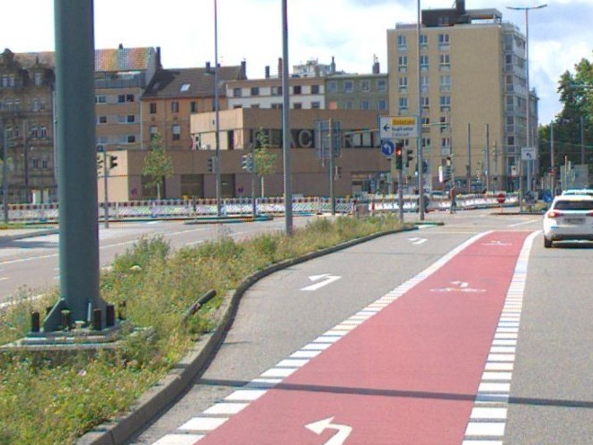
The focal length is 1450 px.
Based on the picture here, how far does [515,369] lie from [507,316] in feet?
17.0

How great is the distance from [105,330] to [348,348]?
125 inches

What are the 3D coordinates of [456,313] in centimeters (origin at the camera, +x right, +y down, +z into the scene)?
(205, 111, 1851)

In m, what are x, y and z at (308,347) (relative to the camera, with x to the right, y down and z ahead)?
(0.12, 1.18, 14.50)

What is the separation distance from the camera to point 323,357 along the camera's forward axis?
44.2ft

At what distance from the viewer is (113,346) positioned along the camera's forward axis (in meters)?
11.8

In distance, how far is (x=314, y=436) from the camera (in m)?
9.14

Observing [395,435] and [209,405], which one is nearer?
[395,435]

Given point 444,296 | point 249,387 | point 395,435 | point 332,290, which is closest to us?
point 395,435

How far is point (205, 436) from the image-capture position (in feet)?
30.1

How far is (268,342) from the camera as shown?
586 inches

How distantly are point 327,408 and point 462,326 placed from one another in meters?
6.44

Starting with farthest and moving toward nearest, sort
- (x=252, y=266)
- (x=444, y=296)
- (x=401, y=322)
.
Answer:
(x=252, y=266) → (x=444, y=296) → (x=401, y=322)

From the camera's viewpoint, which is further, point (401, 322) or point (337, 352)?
point (401, 322)

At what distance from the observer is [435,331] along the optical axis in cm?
1593

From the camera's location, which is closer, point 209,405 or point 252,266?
point 209,405

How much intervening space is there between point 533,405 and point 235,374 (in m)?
3.01

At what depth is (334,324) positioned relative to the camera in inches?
672

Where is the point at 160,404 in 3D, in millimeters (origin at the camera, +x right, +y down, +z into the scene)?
(-936, 1210, 10342)

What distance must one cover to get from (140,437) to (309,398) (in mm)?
1971

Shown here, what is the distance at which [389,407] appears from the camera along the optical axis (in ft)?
33.8

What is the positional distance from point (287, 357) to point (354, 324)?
3598 millimetres

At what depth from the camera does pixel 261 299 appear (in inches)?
827
